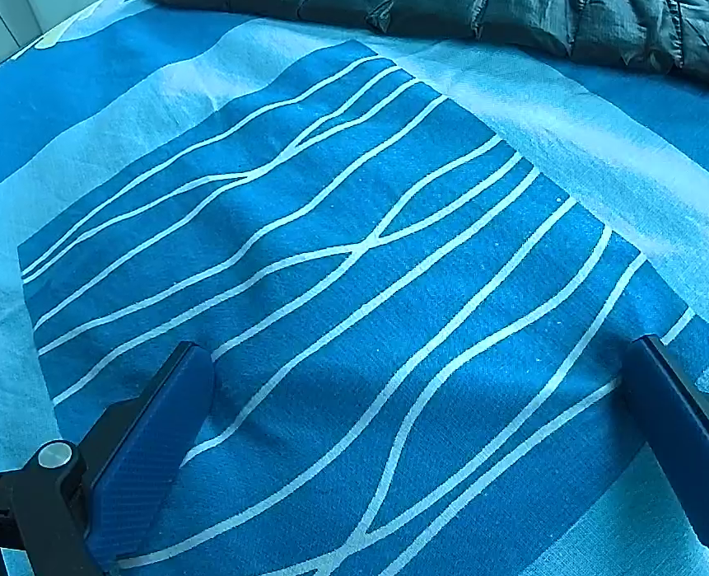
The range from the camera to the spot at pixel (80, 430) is 11.1 centimetres.
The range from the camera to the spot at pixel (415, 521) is 9.0 centimetres.
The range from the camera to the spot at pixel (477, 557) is 8.4 centimetres.
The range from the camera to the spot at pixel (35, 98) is 19.0 centimetres.
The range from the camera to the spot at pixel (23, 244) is 14.5 centimetres.
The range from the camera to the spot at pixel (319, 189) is 13.5 centimetres.
